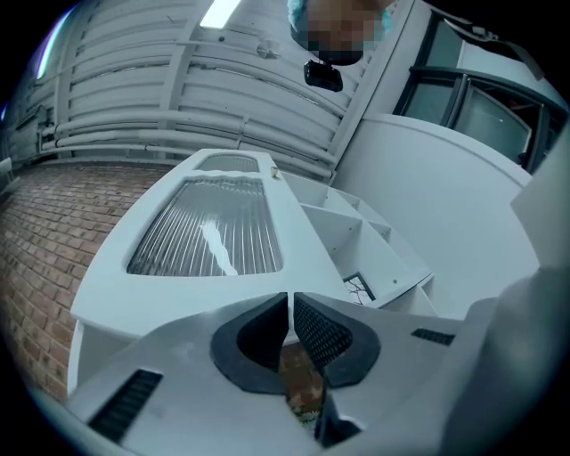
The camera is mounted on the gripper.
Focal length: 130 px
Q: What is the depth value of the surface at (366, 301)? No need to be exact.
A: 42 centimeters
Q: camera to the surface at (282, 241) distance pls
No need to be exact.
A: 15 centimeters
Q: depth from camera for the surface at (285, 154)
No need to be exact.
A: 117 centimeters
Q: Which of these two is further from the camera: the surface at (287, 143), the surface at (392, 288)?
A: The surface at (287, 143)
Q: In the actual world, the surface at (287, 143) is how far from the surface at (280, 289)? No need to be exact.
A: 126 centimeters
